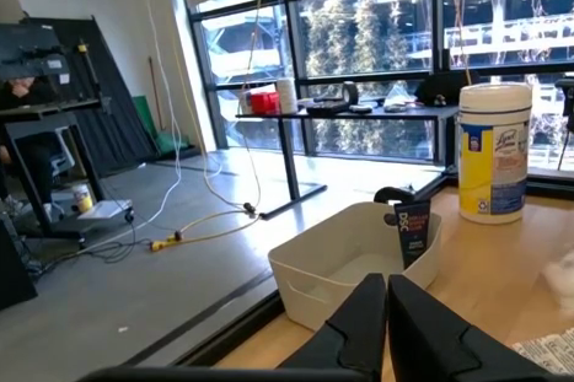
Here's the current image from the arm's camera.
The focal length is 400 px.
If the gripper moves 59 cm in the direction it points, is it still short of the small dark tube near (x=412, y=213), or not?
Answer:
No.
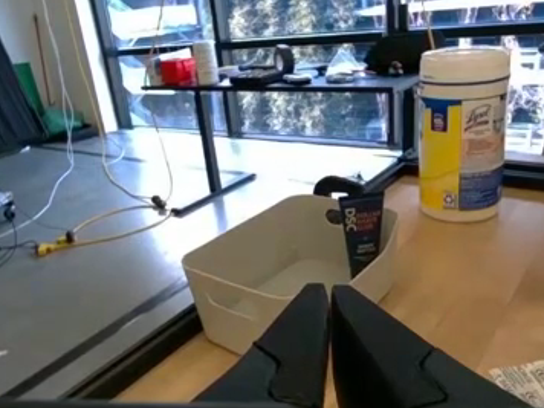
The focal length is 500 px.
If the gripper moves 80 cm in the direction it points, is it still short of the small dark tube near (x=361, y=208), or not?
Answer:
No.
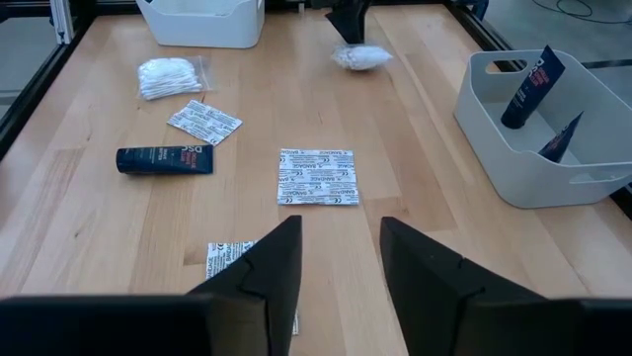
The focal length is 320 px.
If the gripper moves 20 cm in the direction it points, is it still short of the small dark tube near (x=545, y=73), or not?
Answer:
Yes.
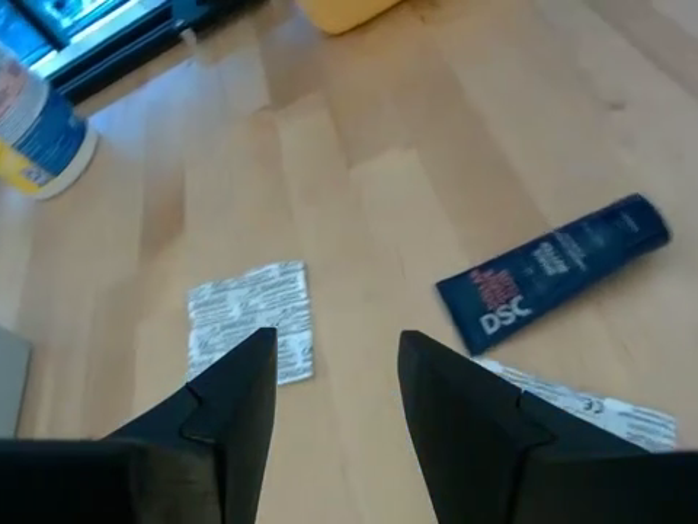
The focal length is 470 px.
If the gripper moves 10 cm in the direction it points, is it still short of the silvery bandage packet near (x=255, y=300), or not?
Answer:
Yes.
